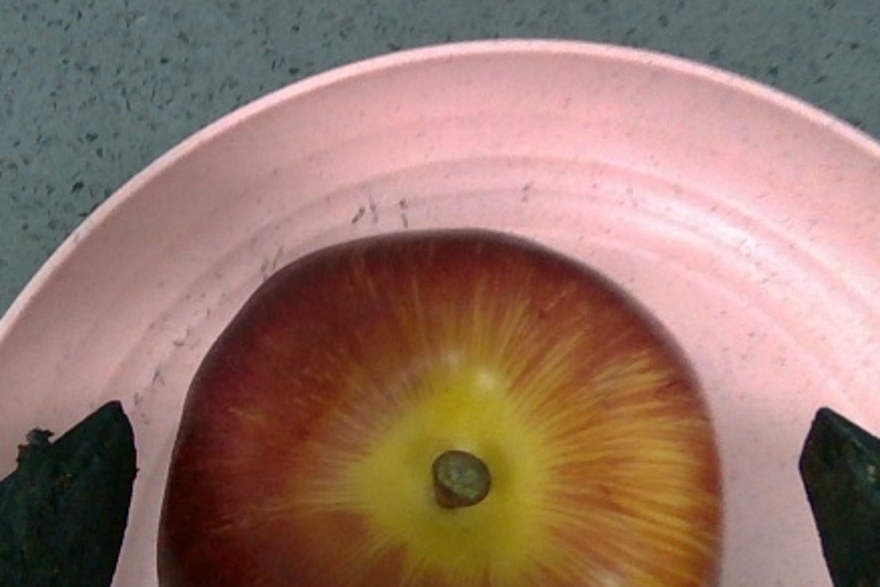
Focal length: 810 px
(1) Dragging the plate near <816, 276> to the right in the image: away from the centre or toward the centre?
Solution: away from the centre
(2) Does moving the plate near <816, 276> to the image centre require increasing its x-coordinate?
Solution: no
